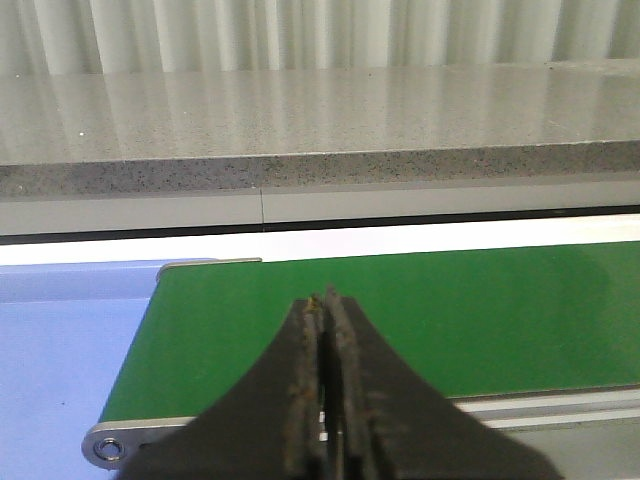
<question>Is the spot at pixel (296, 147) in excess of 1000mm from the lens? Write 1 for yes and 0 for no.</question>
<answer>0</answer>
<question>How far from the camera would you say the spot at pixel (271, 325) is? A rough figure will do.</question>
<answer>Estimated at 308mm.</answer>
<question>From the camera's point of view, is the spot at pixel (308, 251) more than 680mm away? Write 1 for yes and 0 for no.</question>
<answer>0</answer>
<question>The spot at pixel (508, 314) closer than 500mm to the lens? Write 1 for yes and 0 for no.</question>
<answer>1</answer>
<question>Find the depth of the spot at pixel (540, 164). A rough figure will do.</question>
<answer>The depth is 563mm.</answer>
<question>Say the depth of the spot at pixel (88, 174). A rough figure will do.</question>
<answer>527mm.</answer>
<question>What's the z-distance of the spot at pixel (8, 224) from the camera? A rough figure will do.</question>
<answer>Approximately 546mm.</answer>
